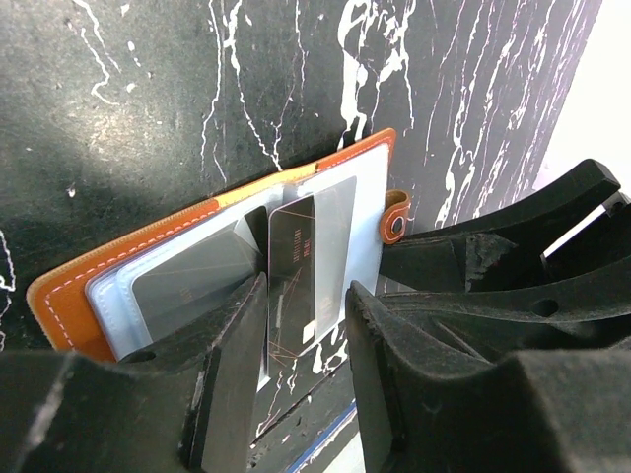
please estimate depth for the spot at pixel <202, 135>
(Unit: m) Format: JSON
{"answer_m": 0.115}
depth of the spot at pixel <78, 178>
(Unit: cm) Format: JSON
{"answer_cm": 9.3}
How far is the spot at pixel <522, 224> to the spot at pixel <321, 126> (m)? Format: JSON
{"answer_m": 0.111}
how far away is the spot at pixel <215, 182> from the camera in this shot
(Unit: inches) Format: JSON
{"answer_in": 4.9}
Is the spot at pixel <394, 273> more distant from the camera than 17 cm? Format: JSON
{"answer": true}
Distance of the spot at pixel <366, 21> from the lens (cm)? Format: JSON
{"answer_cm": 15.2}
